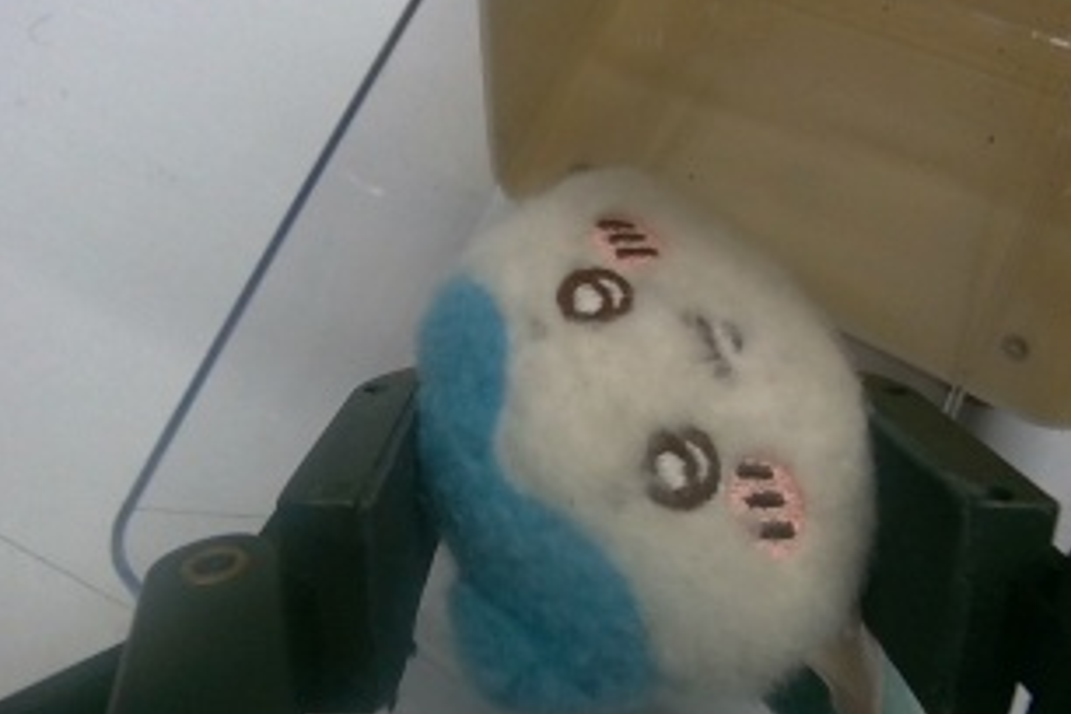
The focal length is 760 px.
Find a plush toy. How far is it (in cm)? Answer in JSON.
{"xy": [645, 442], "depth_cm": 6.4}
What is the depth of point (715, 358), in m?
0.066
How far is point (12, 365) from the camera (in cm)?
16.5
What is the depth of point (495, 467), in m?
0.067
